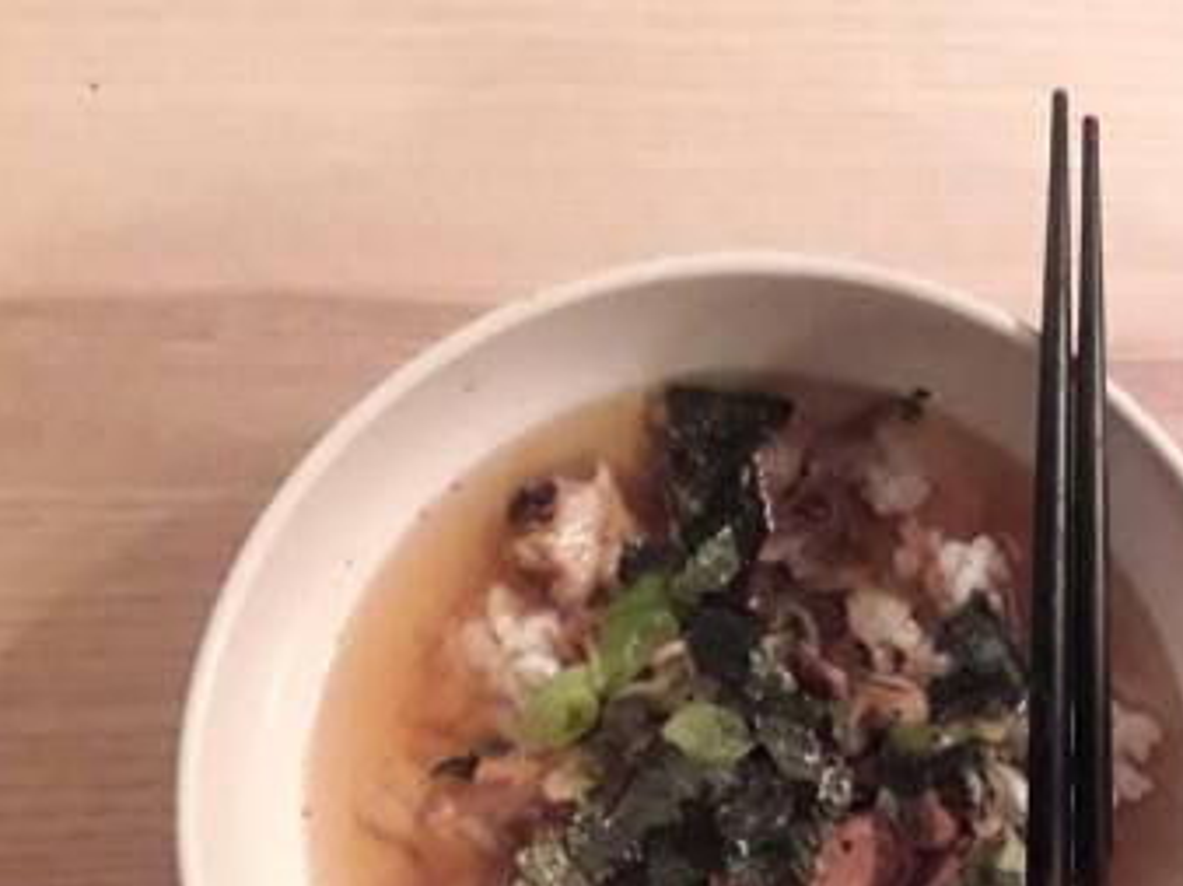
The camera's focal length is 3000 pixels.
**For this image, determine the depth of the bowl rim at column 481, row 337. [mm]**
~489 mm

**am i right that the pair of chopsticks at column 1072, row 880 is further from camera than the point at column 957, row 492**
no

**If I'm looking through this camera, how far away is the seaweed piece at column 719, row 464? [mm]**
~536 mm

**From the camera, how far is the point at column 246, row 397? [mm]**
~545 mm

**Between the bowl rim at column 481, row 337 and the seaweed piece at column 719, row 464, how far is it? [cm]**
~6.0 cm

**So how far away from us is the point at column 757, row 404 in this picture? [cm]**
~53.3 cm

